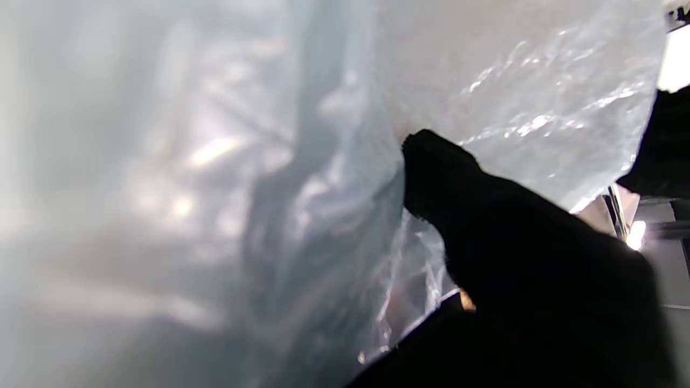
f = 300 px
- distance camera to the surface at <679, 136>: 18.2 cm.
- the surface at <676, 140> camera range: 18.1 cm.
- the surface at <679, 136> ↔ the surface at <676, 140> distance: 0.5 cm.
